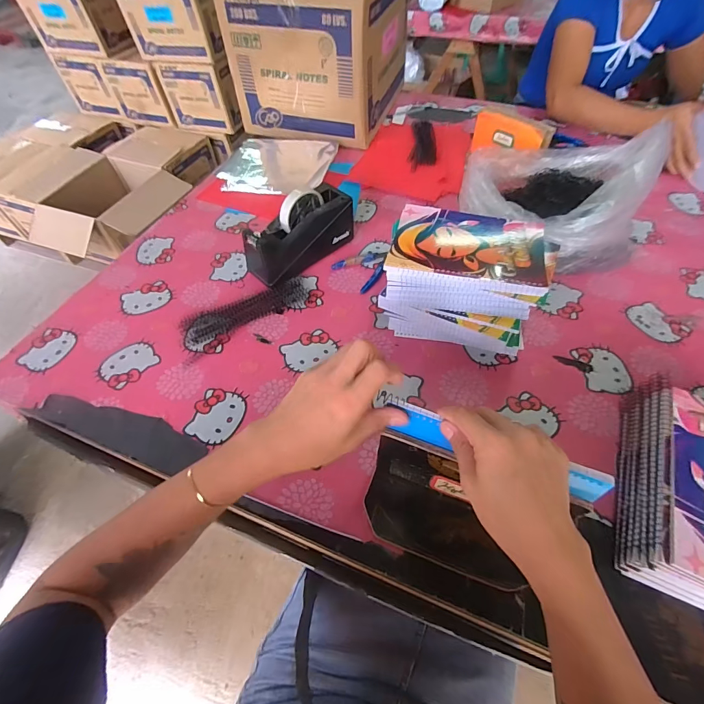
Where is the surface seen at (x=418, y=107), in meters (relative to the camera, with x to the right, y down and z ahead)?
(0.193, -0.711, 1.099)

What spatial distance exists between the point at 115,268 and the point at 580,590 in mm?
831

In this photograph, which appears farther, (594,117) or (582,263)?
(594,117)

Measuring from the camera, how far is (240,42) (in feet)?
2.86

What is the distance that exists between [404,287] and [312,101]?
665mm

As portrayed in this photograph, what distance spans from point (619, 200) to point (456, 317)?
1.019 feet

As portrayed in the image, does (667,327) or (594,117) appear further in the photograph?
(594,117)

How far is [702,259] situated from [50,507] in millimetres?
1958

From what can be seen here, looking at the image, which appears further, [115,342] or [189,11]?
[189,11]

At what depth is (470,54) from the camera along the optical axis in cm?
188.8

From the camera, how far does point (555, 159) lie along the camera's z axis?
71.3cm

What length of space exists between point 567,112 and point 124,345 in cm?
113.8

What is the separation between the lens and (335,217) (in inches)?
26.73

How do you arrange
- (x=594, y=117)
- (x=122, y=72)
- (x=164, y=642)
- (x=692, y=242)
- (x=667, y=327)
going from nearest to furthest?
(x=667, y=327) < (x=692, y=242) < (x=594, y=117) < (x=164, y=642) < (x=122, y=72)

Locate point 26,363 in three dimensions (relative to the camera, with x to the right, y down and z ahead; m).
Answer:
(-0.504, 0.018, 0.587)

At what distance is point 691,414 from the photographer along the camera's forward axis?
1.349 feet

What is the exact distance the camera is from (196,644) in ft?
3.62

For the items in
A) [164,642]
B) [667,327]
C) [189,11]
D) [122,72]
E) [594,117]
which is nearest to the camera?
[667,327]

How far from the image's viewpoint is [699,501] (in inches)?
14.20

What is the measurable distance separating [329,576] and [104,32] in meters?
2.82

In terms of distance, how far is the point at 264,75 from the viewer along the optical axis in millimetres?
911

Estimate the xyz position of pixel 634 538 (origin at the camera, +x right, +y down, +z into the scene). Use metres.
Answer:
(0.287, 0.189, 0.383)

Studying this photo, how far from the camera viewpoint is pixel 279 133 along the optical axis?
101.5cm
